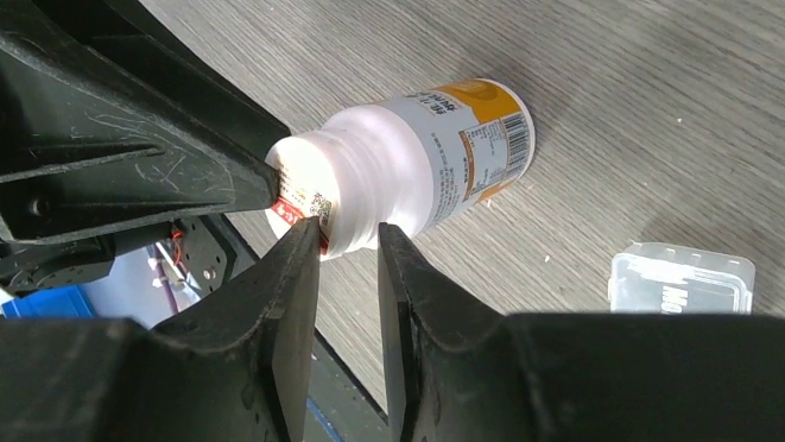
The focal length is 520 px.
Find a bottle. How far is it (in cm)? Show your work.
Position in the image: (410, 157)
Edges: (380, 102), (419, 232)
Span in pixels = √((419 - 380)² + (232 - 102)²) = 136 px
Real span ≈ 4.3 cm
Distance = focal length · real span / span in pixels = 520 · 4.3 / 136 = 16.4 cm
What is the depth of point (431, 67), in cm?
23.8
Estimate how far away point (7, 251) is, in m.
0.351
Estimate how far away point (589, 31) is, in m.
0.185
